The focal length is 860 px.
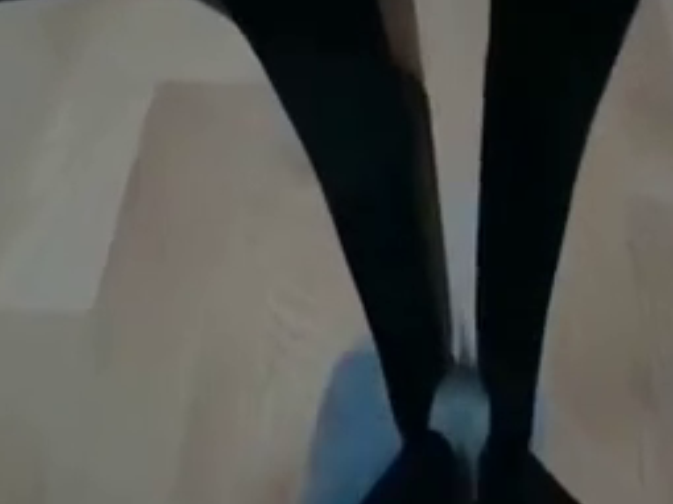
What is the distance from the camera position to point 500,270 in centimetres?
10.8

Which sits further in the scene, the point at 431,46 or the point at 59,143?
the point at 431,46

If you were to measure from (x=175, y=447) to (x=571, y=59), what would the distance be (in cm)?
23.2

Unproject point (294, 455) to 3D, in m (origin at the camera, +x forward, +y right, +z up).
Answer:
(0.297, -0.015, -0.071)

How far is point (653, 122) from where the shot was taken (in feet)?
1.357

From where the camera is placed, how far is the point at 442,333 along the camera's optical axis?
11.3 cm

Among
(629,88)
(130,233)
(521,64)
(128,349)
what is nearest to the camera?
(521,64)

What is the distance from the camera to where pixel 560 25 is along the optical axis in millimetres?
100

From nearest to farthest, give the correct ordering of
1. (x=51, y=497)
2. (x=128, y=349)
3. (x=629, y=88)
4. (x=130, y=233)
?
(x=51, y=497) → (x=128, y=349) → (x=130, y=233) → (x=629, y=88)

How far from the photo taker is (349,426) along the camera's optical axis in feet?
1.001

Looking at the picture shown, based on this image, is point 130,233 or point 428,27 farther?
point 428,27

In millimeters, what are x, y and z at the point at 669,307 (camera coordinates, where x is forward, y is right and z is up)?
(344, 135, -23)

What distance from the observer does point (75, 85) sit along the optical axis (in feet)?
1.345

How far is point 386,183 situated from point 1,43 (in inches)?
14.58

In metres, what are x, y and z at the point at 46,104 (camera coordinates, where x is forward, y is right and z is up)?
(0.401, -0.132, 0.067)

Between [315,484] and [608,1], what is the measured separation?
22.4cm

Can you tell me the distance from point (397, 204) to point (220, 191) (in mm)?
271

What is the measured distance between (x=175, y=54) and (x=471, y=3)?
0.518ft

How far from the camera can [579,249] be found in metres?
0.361

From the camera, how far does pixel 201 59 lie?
42.6 centimetres

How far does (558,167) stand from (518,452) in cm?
3.4

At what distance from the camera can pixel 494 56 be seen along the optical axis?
4.02 inches

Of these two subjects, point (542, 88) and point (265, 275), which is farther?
point (265, 275)
